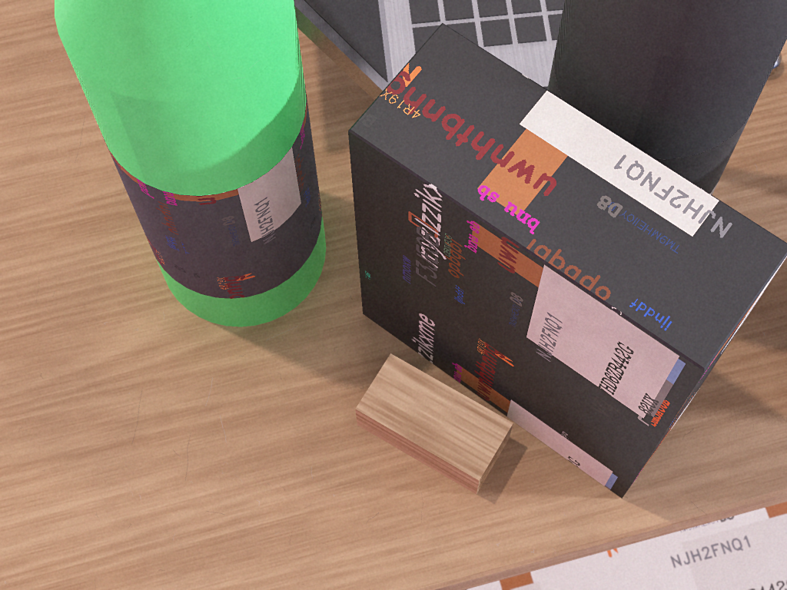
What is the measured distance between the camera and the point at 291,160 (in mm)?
572

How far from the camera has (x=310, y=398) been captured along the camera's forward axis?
2.249 feet

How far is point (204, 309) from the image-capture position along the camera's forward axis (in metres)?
0.685

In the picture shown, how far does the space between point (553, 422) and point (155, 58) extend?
0.886ft

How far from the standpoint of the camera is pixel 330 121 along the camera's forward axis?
744 millimetres

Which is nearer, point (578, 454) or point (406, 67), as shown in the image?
point (406, 67)

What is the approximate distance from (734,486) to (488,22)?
0.934 ft

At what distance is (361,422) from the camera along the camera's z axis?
2.197 feet

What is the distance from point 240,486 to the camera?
2.194 ft

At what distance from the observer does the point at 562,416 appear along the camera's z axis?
0.623m

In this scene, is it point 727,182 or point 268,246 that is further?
point 727,182

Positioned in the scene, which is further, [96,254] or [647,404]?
[96,254]

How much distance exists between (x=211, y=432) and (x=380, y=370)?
9.2cm

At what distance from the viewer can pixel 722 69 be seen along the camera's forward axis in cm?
49.7

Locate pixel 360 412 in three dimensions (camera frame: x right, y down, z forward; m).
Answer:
(-0.016, 0.057, 0.655)

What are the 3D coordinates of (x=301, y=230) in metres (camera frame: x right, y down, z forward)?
(-0.043, -0.031, 0.637)

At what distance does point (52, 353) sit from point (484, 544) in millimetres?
241
